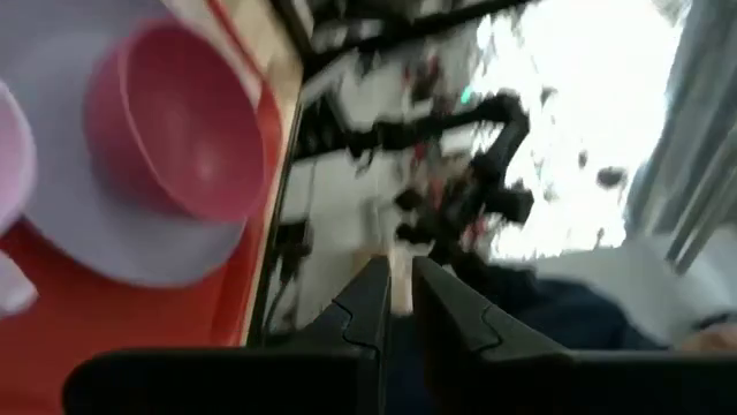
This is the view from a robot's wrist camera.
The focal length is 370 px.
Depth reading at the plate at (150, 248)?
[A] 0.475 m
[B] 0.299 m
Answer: B
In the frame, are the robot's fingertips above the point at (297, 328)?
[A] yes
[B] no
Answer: A
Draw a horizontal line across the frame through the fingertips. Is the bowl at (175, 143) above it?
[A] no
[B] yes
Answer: B
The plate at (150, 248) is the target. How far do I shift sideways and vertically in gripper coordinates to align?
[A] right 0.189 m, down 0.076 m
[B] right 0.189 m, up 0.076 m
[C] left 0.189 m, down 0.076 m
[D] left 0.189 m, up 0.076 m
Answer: C
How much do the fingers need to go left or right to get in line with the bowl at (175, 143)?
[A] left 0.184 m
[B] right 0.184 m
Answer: A
